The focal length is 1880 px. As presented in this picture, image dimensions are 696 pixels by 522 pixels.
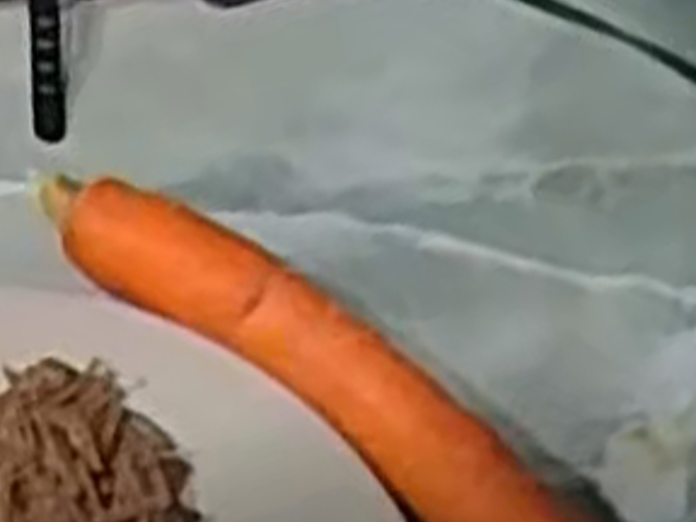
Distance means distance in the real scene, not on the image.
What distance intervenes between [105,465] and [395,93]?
168mm

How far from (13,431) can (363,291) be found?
11.7 centimetres

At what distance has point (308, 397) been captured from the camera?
1.654ft

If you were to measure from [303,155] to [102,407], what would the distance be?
117mm

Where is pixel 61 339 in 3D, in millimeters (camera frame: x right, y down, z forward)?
(-79, 22, 517)

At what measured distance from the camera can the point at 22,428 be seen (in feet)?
1.648

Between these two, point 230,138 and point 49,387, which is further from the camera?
point 230,138

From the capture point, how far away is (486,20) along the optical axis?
62.1 cm

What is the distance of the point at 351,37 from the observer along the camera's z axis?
61.3 centimetres

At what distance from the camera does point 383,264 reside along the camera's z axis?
0.564 m

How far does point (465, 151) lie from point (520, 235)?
0.034 m

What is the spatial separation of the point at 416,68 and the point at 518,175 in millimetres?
51

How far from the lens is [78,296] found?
0.525 metres

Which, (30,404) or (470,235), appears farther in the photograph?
(470,235)

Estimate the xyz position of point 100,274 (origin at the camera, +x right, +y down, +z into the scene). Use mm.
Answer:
(-70, 4, 530)

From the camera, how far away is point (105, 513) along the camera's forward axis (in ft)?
1.601

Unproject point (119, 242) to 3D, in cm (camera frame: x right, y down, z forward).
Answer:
(-6.5, -0.5, 53.0)

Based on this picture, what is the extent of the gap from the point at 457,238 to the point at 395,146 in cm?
3.8

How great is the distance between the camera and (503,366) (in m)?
0.545

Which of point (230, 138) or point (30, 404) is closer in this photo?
point (30, 404)

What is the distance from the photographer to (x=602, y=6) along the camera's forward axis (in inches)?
24.48
